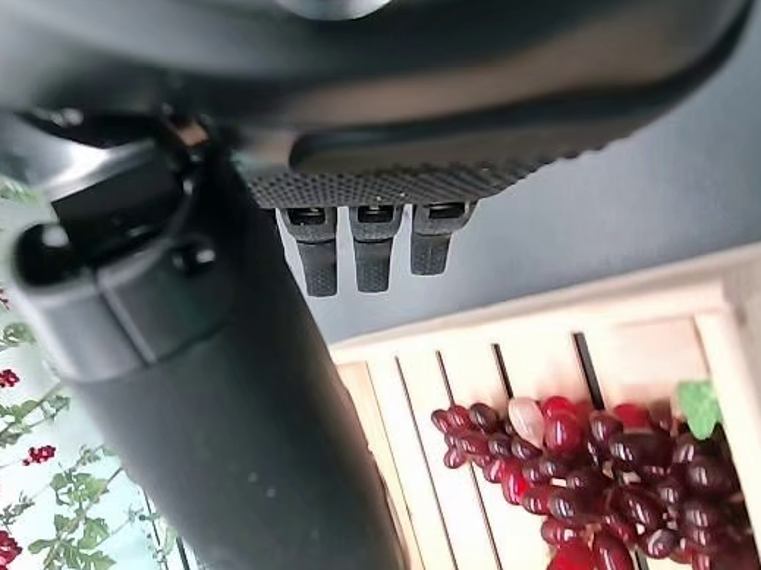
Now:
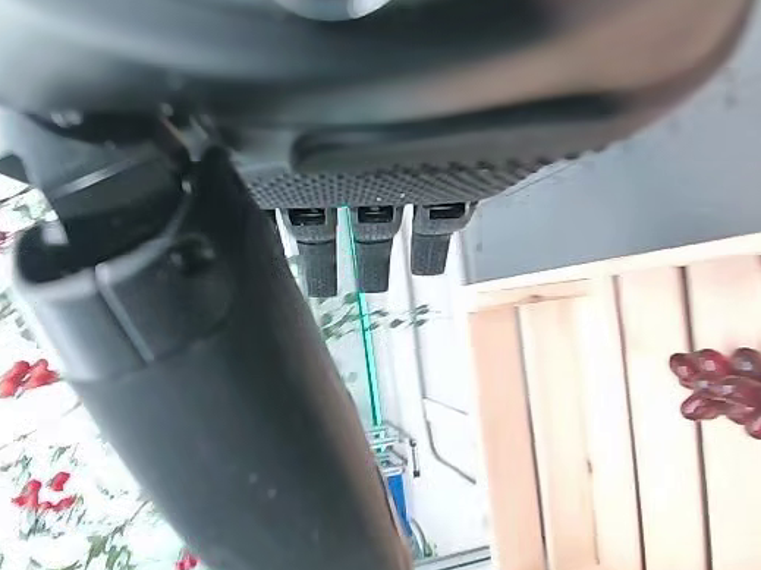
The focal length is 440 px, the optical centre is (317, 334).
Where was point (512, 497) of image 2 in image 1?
hidden
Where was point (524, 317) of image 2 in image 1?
hidden
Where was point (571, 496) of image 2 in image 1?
hidden
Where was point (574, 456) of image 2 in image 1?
[396, 506]
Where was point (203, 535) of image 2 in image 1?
on the gripper
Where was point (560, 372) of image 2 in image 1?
[369, 432]
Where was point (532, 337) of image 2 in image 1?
hidden
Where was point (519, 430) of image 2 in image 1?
hidden
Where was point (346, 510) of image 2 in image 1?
on the gripper
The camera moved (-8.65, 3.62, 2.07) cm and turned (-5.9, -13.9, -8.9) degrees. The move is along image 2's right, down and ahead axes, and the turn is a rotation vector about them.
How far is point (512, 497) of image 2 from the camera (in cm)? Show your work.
In image 1: hidden, so can't triangulate
Estimated depth ≈ 45.4 cm
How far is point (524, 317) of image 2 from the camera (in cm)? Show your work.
In image 1: hidden, so can't triangulate
Estimated depth ≈ 44.8 cm
